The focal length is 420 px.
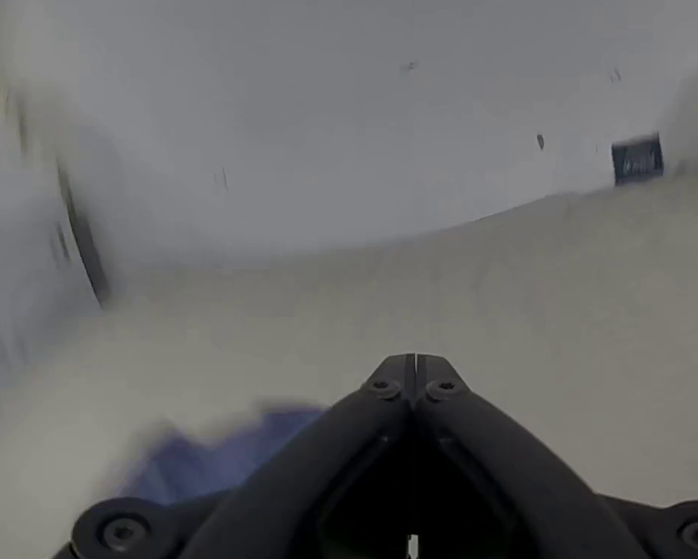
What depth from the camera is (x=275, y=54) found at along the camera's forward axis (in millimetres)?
1099

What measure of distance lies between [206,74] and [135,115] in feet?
1.023

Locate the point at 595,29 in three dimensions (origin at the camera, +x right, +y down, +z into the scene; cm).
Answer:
(69.5, -68.5, 90.3)

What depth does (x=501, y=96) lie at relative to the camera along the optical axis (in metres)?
1.036

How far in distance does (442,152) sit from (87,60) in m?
1.292

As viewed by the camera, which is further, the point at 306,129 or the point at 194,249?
the point at 194,249

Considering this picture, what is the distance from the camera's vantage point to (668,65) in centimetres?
89.2

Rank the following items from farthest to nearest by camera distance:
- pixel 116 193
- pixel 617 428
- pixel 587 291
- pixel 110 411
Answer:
pixel 116 193
pixel 110 411
pixel 587 291
pixel 617 428

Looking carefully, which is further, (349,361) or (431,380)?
(349,361)

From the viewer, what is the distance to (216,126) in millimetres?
1218

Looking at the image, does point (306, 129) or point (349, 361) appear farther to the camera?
point (306, 129)

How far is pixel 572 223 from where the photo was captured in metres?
0.852

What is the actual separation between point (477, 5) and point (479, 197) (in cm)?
55.6

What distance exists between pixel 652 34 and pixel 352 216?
1.082 meters

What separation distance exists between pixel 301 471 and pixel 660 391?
456 mm

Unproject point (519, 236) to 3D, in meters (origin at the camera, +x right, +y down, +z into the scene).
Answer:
(0.379, -0.086, 0.889)

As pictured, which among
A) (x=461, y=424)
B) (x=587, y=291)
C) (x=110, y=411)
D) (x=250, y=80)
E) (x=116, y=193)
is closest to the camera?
(x=461, y=424)

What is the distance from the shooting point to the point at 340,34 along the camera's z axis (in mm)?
1046

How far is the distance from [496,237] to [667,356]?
0.566m

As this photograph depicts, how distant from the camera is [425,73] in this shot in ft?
3.444

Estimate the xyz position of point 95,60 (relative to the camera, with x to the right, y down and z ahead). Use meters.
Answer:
(-0.940, -0.700, 1.204)

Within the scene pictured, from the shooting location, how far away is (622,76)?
3.086 ft

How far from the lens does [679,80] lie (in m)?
0.902
